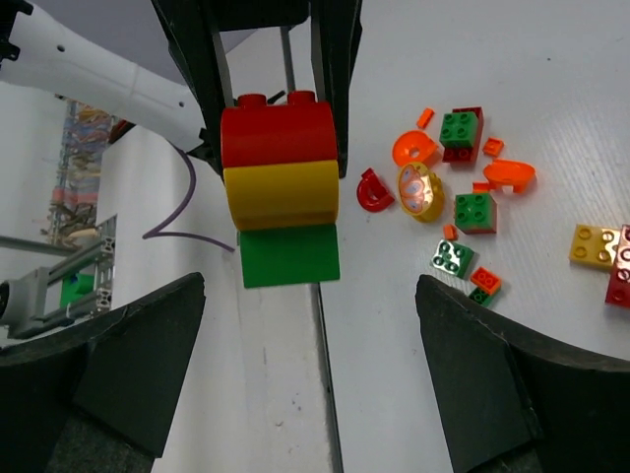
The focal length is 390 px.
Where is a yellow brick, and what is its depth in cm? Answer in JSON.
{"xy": [594, 246], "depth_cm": 32.4}
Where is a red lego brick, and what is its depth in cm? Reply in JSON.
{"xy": [293, 132], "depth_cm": 11.0}
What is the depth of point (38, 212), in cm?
196.6
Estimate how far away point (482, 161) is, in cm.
41.7
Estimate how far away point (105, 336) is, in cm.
8.6
